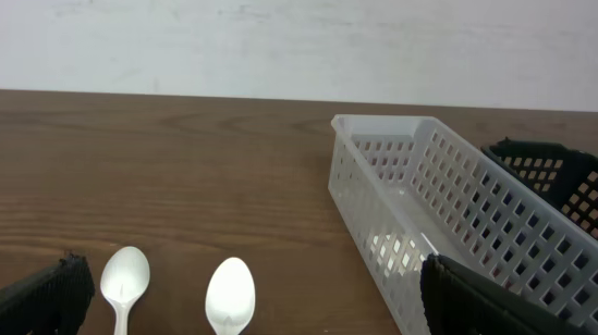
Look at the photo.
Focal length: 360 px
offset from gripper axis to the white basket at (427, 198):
20cm to the right, 16cm down.
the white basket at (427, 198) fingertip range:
37cm.
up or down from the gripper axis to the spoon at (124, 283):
Down.
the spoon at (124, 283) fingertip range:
22cm.
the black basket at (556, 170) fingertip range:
43cm.
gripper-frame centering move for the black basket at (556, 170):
33cm to the right, 11cm down.
